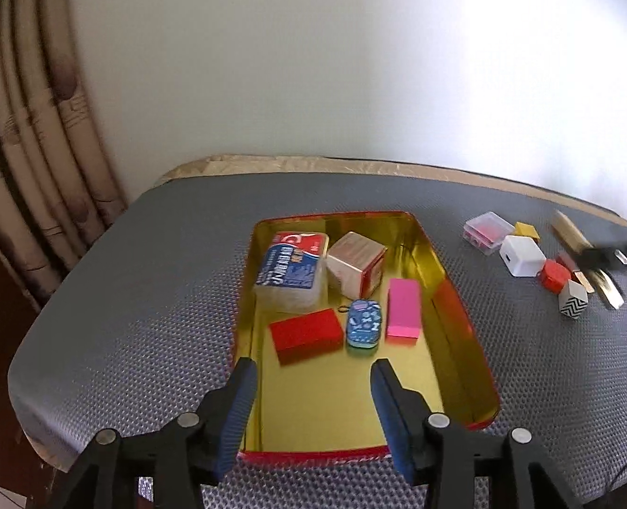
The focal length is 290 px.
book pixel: can't see any book
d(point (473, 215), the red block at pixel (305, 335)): 0.322 meters
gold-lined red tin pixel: (317, 454)
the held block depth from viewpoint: no held block in this image
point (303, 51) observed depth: 0.434 meters
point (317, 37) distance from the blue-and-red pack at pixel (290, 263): 0.427 meters
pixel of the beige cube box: (355, 263)
